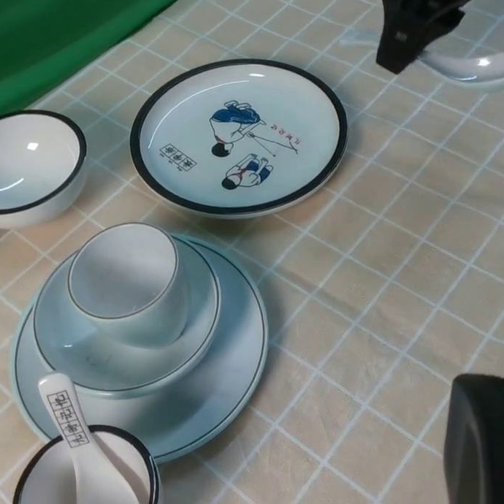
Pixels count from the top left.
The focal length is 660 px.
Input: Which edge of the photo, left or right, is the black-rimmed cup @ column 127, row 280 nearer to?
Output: left
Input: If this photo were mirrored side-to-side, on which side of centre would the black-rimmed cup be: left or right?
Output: right
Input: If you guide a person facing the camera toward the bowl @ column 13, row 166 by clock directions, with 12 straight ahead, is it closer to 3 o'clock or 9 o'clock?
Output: 3 o'clock
